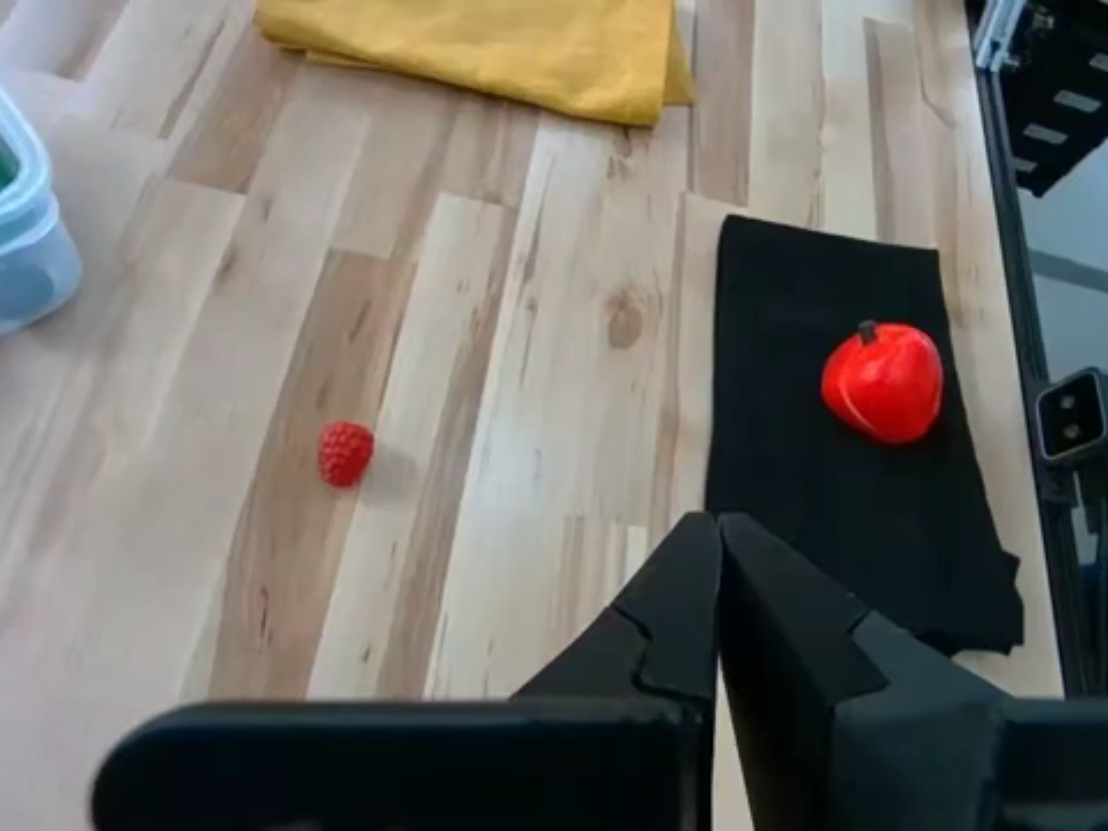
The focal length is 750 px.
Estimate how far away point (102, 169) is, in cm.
35.7
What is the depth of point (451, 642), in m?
0.314
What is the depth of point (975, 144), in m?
0.546
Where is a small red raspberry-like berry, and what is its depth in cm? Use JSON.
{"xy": [345, 448], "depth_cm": 31.7}
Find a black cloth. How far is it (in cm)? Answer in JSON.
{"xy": [873, 506], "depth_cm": 37.7}
